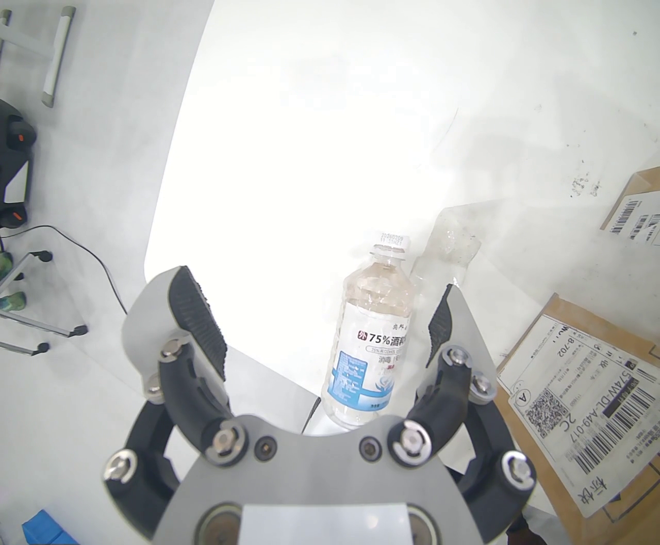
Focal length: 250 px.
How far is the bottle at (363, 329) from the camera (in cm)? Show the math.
Real size ≈ 5.9 cm
Opposite edges: (337, 324), (406, 338)
Size in the image = √((406 - 337)² + (338 - 324)²) = 70 px
Distance from the camera = focal length × real size / size in the image = 250 × 5.9 / 70 = 21.1 cm
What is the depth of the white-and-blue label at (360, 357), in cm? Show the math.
Real size ≈ 5.1 cm
Opposite edges: (336, 352), (395, 366)
Size in the image = √((395 - 336)² + (366 - 352)²) = 61 px
Distance from the camera = focal length × real size / size in the image = 250 × 5.1 / 61 = 20.9 cm
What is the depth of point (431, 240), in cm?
23.4
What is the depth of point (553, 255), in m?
0.21
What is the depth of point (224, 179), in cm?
27.5
